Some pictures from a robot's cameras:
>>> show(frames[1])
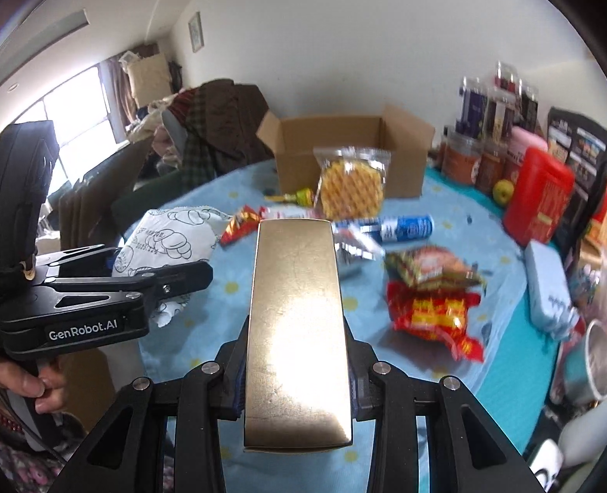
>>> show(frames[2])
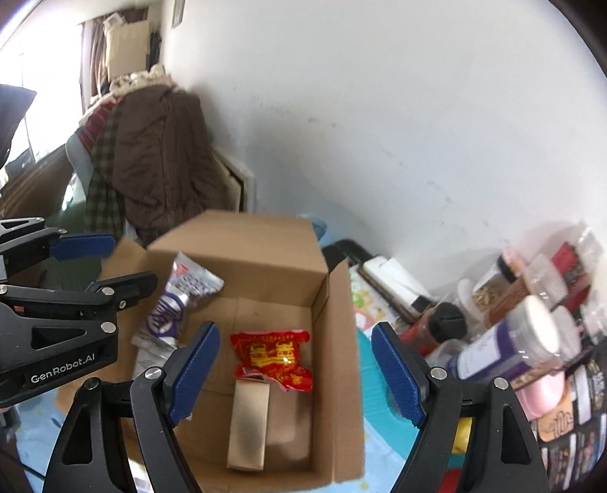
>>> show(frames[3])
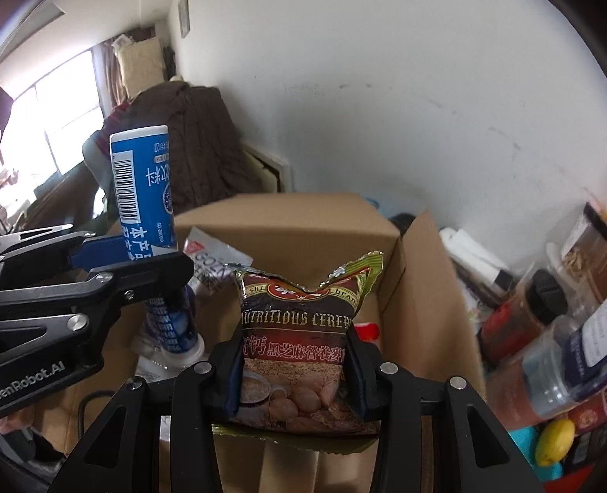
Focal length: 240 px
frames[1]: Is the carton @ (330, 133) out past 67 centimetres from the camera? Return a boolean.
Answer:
false
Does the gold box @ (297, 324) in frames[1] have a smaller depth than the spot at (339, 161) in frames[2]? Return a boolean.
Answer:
true
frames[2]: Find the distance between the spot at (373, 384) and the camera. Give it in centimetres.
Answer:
27.6
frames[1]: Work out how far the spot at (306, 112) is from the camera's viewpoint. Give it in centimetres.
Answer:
93.7
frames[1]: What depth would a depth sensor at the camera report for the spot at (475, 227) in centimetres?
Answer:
29.7
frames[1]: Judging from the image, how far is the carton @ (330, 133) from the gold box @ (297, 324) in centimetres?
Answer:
51.0
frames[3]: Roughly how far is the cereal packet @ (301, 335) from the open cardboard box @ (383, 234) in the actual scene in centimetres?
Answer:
13.1
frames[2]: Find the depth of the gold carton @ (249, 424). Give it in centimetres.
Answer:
17.8
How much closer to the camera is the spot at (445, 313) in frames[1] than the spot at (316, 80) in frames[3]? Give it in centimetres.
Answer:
27.4
